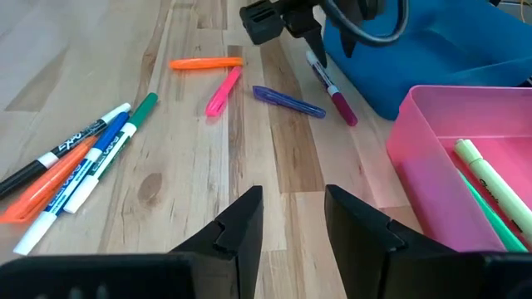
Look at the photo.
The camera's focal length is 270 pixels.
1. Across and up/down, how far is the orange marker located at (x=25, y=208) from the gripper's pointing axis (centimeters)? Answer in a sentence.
The alignment correction needed for the orange marker located at (x=25, y=208) in the end effector's frame is 19.2 centimeters to the left and 5.4 centimeters down.
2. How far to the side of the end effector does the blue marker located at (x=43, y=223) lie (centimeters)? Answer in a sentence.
The horizontal offset in the image from the tool tip to the blue marker located at (x=43, y=223) is 17.4 centimeters to the left.
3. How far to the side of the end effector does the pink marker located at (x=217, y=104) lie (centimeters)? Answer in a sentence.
The horizontal offset in the image from the tool tip to the pink marker located at (x=217, y=104) is 6.8 centimeters to the left.
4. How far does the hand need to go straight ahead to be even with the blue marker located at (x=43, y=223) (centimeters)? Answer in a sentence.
Only counting the approach direction, the blue marker located at (x=43, y=223) is forward of the fingertip plane by 6.4 centimeters.
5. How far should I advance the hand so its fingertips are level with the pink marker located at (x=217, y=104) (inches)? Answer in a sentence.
Looking down the gripper's axis, the fingertips are behind the pink marker located at (x=217, y=104) by 7.4 inches.
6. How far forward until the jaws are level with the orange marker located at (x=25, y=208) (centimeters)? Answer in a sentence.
In the pointing direction, the distance still to close between the jaws and the orange marker located at (x=25, y=208) is 7.2 centimeters.
